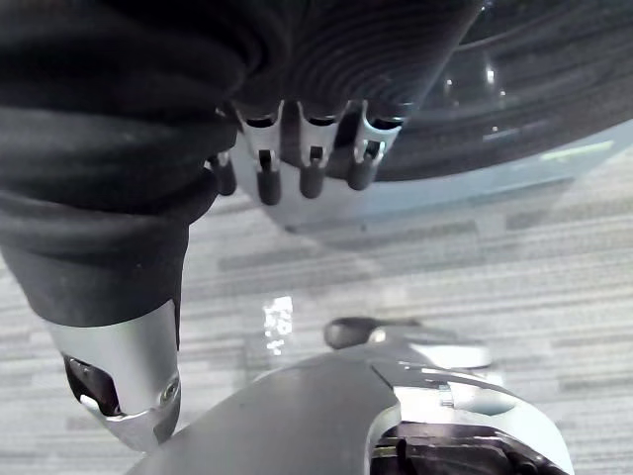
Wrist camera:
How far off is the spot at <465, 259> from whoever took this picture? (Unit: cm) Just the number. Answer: 56.1
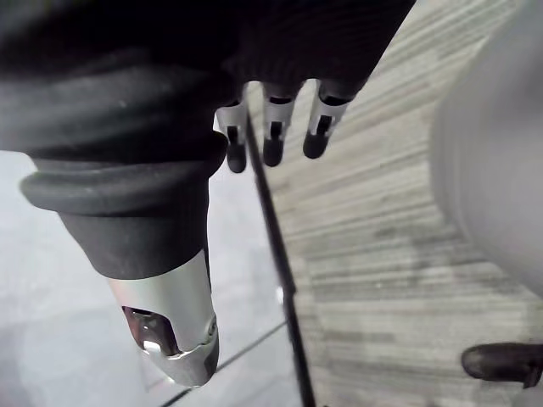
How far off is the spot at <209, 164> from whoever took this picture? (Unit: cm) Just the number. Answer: 6.0
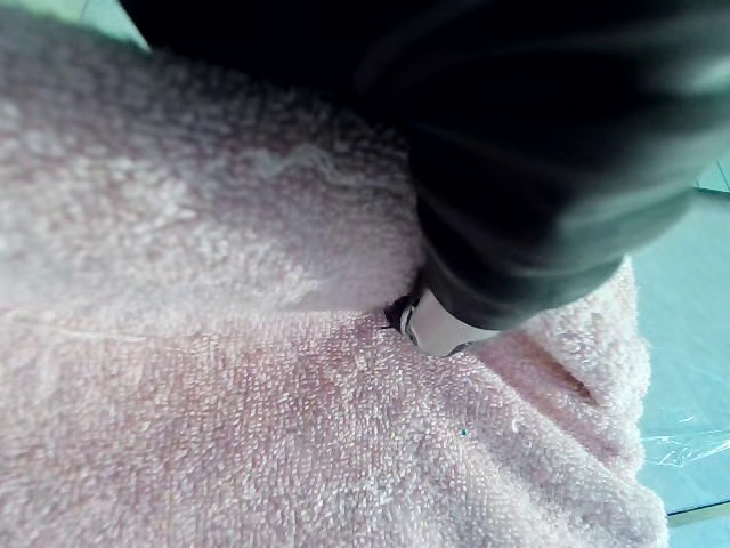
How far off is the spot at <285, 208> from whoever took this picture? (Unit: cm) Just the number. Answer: 8.7
